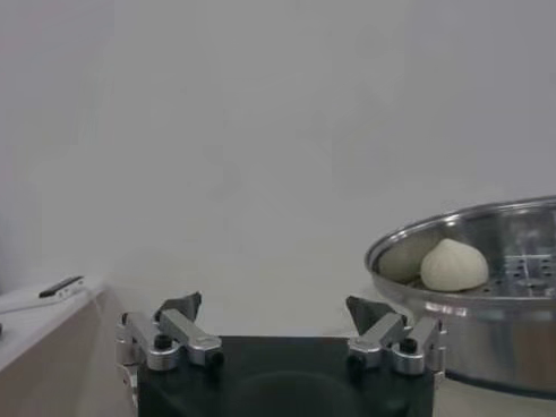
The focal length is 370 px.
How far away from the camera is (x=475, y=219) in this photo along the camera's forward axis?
1.626ft

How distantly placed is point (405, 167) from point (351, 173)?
0.096 meters

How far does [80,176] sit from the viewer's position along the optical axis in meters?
0.694

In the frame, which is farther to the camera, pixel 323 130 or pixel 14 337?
pixel 323 130

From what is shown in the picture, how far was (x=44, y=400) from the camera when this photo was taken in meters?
0.754

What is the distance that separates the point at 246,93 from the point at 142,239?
33.8cm

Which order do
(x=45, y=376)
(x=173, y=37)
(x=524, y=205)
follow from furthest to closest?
(x=45, y=376) → (x=173, y=37) → (x=524, y=205)

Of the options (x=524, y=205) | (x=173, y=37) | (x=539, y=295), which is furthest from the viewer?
(x=173, y=37)

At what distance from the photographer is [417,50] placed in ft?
2.102

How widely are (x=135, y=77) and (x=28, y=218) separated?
1.139ft

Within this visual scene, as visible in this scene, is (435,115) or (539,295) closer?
(539,295)

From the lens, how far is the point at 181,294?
0.719 m

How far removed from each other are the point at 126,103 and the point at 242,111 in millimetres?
218

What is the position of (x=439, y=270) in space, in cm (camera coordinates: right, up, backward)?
(19.4, -7.4, -45.5)

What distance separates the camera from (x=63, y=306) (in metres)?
0.605

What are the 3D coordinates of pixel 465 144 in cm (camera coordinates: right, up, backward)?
(32.6, 11.1, -66.1)

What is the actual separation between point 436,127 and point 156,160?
0.505 m

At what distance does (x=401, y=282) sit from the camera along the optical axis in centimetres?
47.9

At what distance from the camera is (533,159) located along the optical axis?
25.89 inches

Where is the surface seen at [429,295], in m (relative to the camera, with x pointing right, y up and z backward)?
(0.121, -0.069, -0.302)

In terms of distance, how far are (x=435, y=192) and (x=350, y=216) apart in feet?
0.511

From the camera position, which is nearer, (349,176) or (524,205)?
(524,205)

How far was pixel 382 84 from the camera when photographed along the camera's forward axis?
65.3cm
